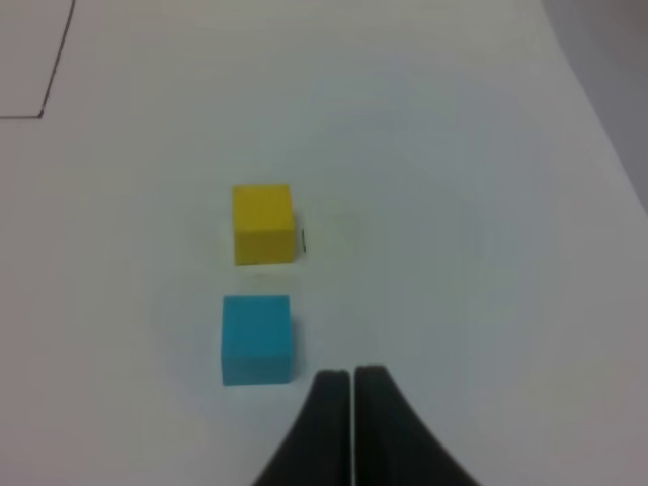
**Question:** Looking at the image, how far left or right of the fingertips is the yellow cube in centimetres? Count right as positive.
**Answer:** -4.0

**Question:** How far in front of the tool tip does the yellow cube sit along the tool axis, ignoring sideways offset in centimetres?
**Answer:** 26.7

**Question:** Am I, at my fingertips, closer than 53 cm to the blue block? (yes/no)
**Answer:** yes

